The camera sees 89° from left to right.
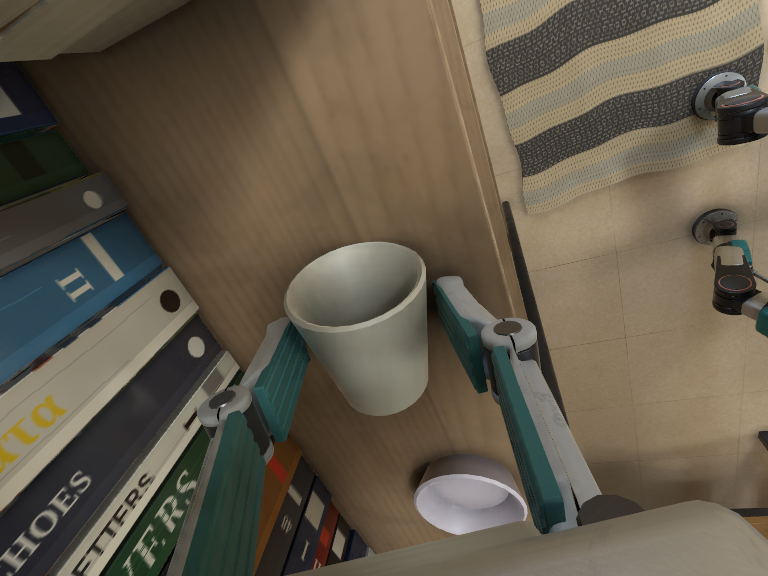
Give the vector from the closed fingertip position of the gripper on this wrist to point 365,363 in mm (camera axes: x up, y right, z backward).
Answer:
(-8, -1, 20)

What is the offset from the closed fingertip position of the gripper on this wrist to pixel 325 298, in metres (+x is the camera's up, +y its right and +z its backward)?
(0.017, -0.022, -0.015)

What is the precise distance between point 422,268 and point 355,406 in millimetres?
74

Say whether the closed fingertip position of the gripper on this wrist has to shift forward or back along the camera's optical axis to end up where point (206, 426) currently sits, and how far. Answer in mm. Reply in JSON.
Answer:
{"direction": "back", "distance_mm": 50}

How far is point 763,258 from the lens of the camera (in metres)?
1.035

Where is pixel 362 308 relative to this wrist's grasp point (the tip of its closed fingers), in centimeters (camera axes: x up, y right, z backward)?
(1.1, -0.5, -2.8)

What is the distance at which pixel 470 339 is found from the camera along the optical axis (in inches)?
5.07

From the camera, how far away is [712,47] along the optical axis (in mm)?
819

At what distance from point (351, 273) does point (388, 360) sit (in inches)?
2.09

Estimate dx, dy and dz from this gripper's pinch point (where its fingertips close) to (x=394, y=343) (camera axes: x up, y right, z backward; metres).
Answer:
(0.000, 0.010, 0.022)

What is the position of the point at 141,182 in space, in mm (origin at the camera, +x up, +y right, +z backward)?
(50, -116, -186)

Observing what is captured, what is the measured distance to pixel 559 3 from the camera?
0.822 meters

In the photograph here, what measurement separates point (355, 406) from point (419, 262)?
7.5 centimetres

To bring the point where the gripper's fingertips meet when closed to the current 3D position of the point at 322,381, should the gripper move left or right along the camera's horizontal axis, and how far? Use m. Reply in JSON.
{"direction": "left", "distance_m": 0.032}

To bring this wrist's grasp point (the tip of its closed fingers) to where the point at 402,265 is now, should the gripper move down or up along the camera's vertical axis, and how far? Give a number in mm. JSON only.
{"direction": "up", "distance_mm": 32}

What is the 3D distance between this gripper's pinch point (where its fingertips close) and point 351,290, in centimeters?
3.1

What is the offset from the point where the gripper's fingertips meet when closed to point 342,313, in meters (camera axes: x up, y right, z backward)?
(0.009, -0.015, -0.024)

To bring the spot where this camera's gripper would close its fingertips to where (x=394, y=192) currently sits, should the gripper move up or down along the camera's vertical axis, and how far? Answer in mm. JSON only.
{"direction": "up", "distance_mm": 62}

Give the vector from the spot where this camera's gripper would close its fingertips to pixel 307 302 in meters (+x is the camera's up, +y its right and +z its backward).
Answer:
(0.015, -0.028, -0.004)

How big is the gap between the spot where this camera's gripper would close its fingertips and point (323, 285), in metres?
0.034
